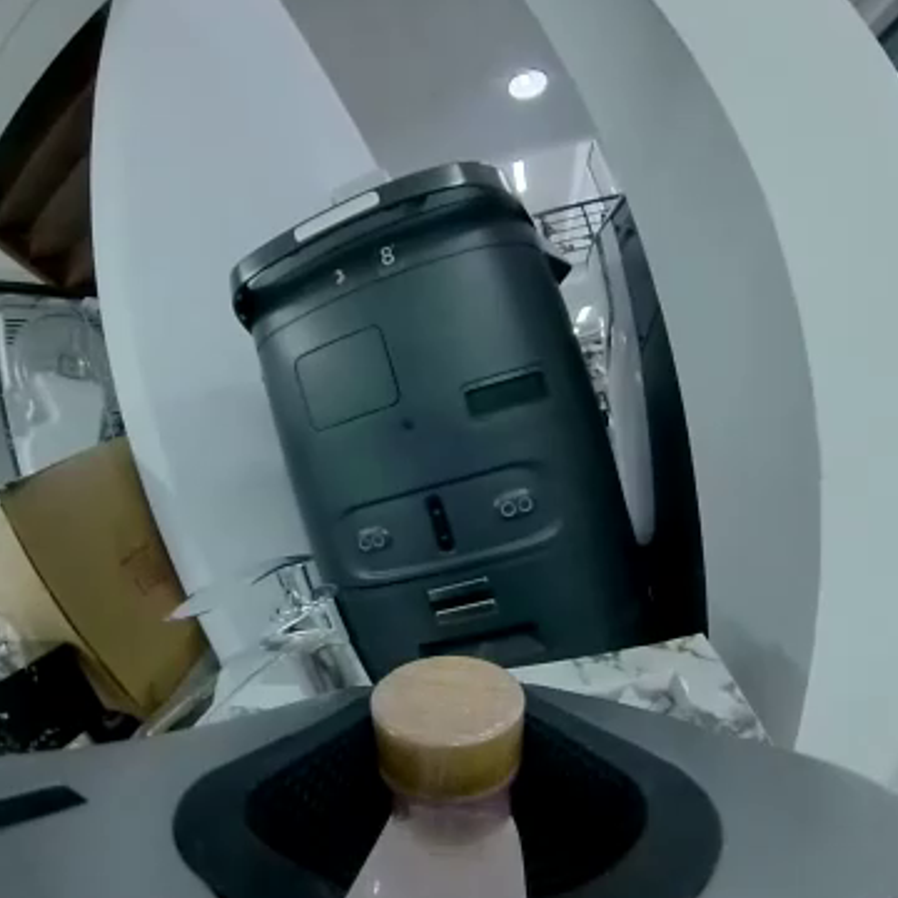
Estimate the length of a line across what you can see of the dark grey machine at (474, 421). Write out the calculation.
Physical size ≈ 52.3 cm
Endpoints: (286, 470), (595, 390)
Size in pixels = √((595 - 286)² + (470 - 390)²) = 319 px
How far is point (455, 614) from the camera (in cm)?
60.2
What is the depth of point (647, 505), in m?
0.832
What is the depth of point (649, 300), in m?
0.621
